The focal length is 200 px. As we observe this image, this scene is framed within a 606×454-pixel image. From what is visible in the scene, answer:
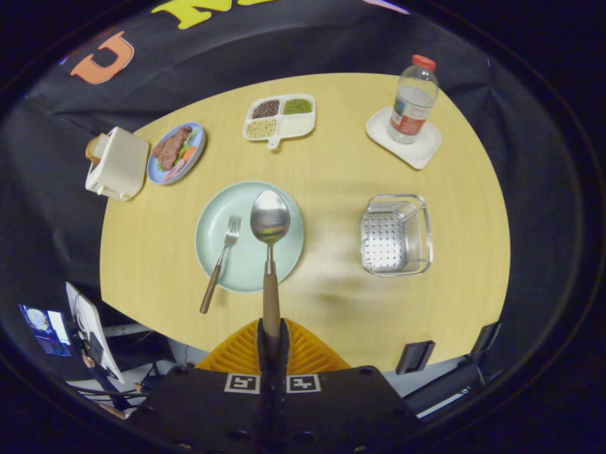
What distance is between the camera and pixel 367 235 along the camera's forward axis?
301mm

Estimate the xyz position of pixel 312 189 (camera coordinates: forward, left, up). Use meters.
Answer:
(0.347, -0.018, 0.074)

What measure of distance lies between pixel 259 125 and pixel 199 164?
0.18m

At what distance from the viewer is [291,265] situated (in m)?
0.30

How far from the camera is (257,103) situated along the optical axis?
0.41 meters

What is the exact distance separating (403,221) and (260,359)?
0.30m

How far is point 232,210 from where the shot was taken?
14.13 inches

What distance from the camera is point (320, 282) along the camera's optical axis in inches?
12.06

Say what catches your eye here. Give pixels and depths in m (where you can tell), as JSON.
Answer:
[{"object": "white square coaster", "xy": [404, 151], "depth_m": 0.323}, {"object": "light wooden table", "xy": [338, 164], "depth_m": 0.350}, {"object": "round pale green plate", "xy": [218, 214], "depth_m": 0.361}, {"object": "brown wooden handle", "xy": [211, 290], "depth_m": 0.297}, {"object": "cream toaster", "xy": [118, 164], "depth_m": 0.339}, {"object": "red cap", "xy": [423, 63]}]

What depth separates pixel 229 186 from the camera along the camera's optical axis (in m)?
0.34

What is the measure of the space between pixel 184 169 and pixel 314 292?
15.78 inches

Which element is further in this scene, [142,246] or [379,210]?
[142,246]

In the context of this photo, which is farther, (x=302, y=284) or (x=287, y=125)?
(x=287, y=125)

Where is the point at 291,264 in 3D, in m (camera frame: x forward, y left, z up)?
(0.302, 0.017, -0.065)

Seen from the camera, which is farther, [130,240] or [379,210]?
[130,240]

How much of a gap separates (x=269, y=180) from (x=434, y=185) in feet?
1.02

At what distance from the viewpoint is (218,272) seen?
31.5cm

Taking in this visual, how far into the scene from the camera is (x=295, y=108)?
1.266 feet
